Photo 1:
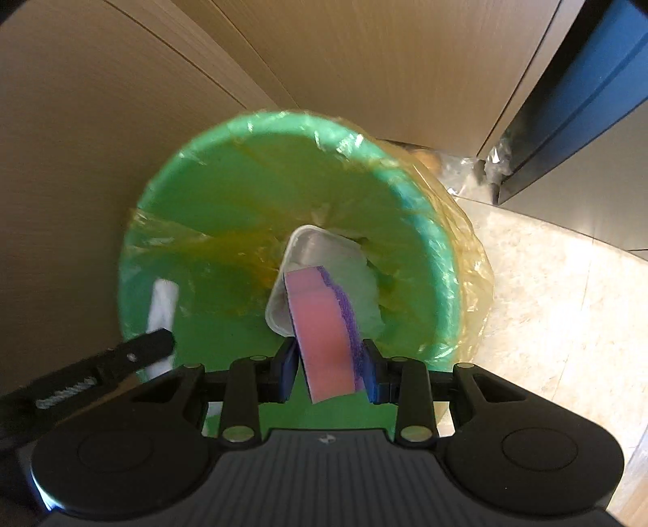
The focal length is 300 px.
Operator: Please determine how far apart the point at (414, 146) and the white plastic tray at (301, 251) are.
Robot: 38.7 centimeters
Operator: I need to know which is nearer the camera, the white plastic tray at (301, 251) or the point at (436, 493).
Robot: the point at (436, 493)
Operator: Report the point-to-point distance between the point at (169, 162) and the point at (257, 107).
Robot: 27.9 centimeters
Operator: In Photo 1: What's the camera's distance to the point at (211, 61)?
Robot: 31.4 centimeters
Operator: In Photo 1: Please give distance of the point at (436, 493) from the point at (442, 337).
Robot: 17.6 centimeters
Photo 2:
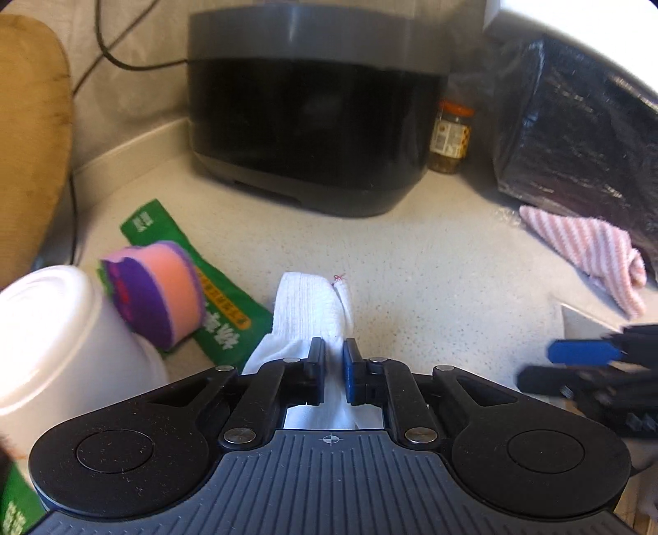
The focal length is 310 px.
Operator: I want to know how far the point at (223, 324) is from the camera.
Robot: 20.4 centimeters
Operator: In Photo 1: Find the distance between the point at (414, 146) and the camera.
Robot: 60.8 centimeters
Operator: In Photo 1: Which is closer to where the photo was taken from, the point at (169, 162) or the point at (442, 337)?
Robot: the point at (442, 337)
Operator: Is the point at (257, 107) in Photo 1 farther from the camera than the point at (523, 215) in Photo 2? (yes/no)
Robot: yes
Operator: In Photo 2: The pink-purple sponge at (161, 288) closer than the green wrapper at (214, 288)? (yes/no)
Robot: yes
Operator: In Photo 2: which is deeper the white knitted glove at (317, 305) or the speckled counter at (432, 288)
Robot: the speckled counter
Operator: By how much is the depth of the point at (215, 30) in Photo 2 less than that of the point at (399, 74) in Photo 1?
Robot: 11.2 centimeters
